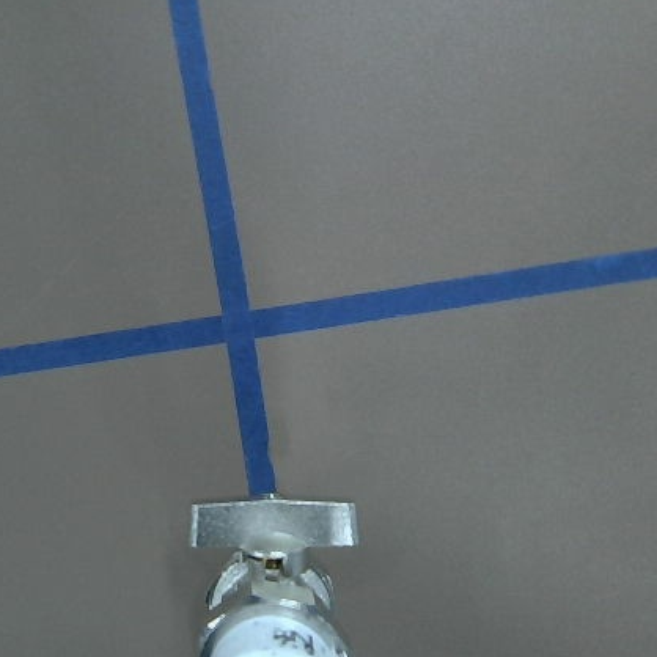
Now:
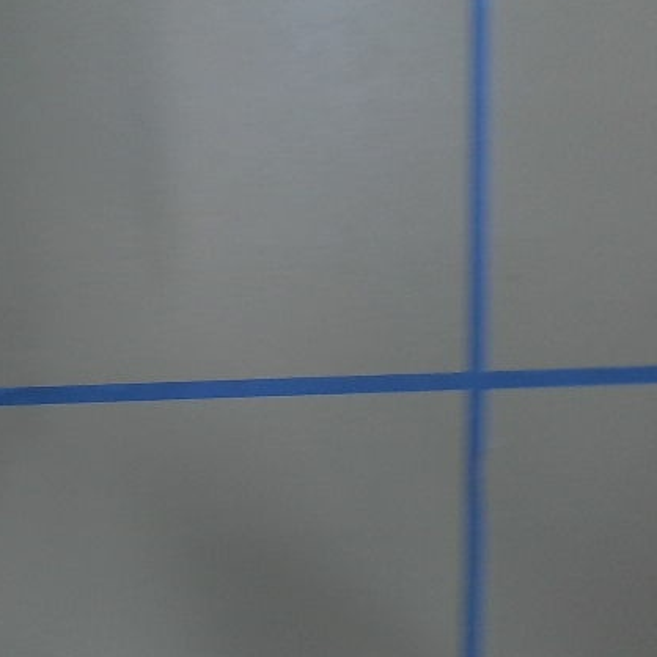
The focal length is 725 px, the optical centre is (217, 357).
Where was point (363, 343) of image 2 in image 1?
out of view
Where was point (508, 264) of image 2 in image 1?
out of view
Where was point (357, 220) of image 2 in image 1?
out of view
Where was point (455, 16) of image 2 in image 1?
out of view
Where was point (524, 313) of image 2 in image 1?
out of view
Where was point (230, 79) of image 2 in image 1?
out of view
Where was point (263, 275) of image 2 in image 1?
out of view
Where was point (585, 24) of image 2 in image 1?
out of view
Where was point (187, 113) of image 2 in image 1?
out of view
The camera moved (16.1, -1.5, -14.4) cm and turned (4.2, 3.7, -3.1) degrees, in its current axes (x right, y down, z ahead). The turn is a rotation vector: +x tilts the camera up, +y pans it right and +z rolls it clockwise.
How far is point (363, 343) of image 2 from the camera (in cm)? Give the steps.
In image 1: out of view, so can't triangulate
Estimated depth ≈ 39.4 cm
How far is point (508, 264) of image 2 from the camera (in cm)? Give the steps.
In image 1: out of view, so can't triangulate
Estimated depth ≈ 39.3 cm
